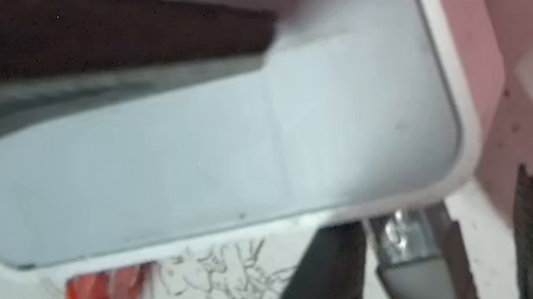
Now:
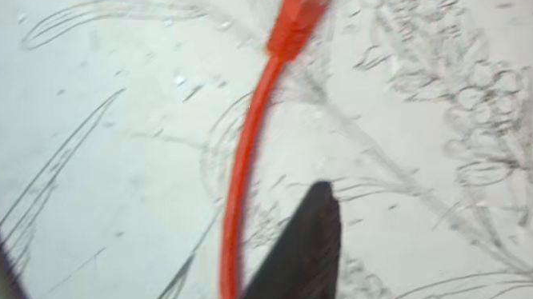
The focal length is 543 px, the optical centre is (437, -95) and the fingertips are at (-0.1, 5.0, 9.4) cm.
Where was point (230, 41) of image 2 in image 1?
[38, 294]
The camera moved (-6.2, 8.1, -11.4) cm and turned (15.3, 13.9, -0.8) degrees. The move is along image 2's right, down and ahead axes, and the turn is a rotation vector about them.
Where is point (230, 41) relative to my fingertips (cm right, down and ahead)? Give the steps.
Same point in image 1: (38, 294)
Lens distortion: small
With the camera's turn undone = (38, 294) rotated by (-15.3, -13.9, 0.8) degrees = (-451, 772)
Disparity in y = 772 − 41 = 731 px
Pixels from centre = 772 − (-95) = 867 px
Depth = (focal length × move down − pixels from centre × move ahead) / disparity = (543 × 8.1 − 867 × (-11.4)) / 731 = (4398.3 − (-9883.8)) / 731 = 14282.1 / 731 = 19.5 cm
Right of the camera ≈ -7.5 cm
Down from the camera ≈ 4.6 cm
From the fingertips = (right, down, depth) − fingertips = (-7.5, 4.6, 19.5) − (-0.1, 5.0, 9.4) = (-7.4, -0.4, 10.1) cm
Would the fingertips close on that exact spot? no
